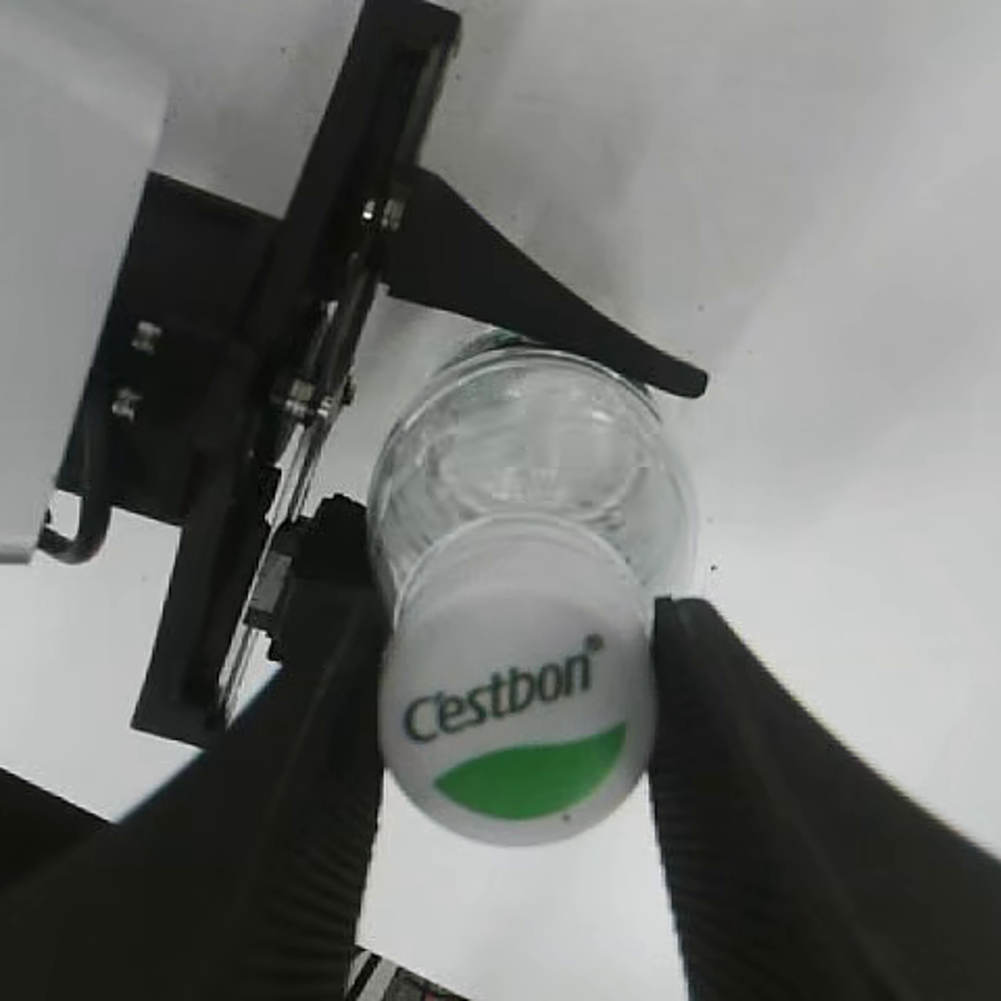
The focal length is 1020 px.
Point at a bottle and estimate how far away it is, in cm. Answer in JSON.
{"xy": [491, 718], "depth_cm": 11.6}
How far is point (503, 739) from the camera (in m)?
0.116
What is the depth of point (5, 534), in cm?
14.4
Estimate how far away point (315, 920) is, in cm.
8.8
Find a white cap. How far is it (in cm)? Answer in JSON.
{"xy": [518, 682], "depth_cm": 11.6}
